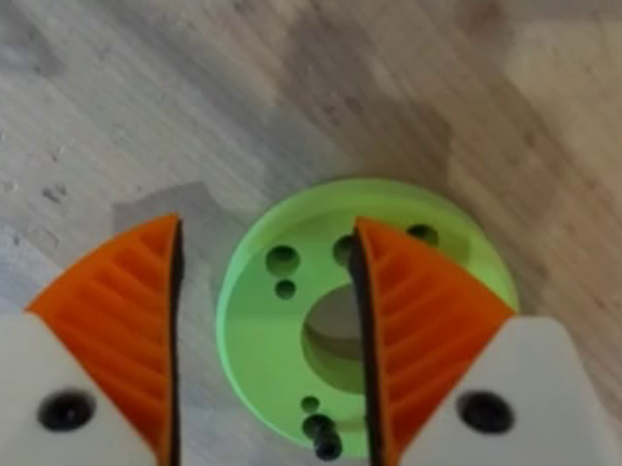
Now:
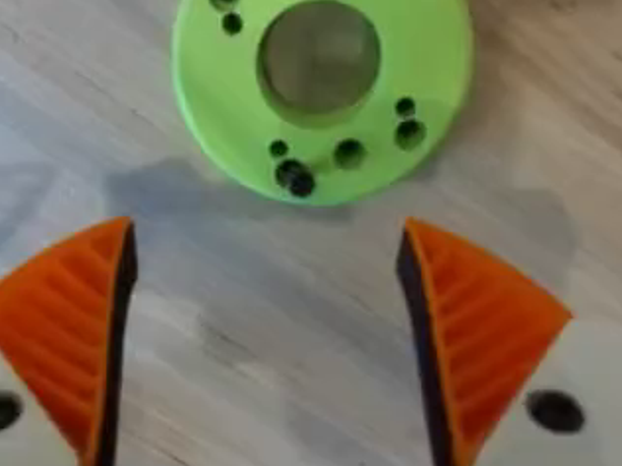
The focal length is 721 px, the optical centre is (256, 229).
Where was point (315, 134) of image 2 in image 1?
[348, 396]
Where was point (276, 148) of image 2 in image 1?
[308, 403]
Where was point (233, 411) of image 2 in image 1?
out of view
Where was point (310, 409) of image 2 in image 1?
out of view
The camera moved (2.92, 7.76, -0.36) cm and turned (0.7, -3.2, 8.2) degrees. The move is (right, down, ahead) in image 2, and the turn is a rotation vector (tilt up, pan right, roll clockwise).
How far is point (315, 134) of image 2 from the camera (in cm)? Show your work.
In image 1: (348, 396)
Lens distortion: small
With the camera's turn undone = (348, 396) rotated by (-0.7, 3.2, -8.2) degrees = (413, 389)
Disparity in y = 389 − 134 = 255 px
Pixels from centre = 389 − 229 = 160 px
Depth = (focal length × move down − pixels from centre × move ahead) / disparity = (721 × 7.76 − 160 × (-0.36)) / 255 = (5594.96 − (-57.6)) / 255 = 5652.56 / 255 = 22.2 cm
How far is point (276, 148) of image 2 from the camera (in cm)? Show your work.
In image 1: (308, 403)
Lens distortion: small
With the camera's turn undone = (308, 403) rotated by (-0.7, 3.2, -8.2) degrees = (374, 401)
Disparity in y = 401 − 148 = 253 px
Pixels from centre = 401 − 229 = 172 px
Depth = (focal length × move down − pixels from centre × move ahead) / disparity = (721 × 7.76 − 172 × (-0.36)) / 253 = (5594.96 − (-61.92)) / 253 = 5656.88 / 253 = 22.4 cm
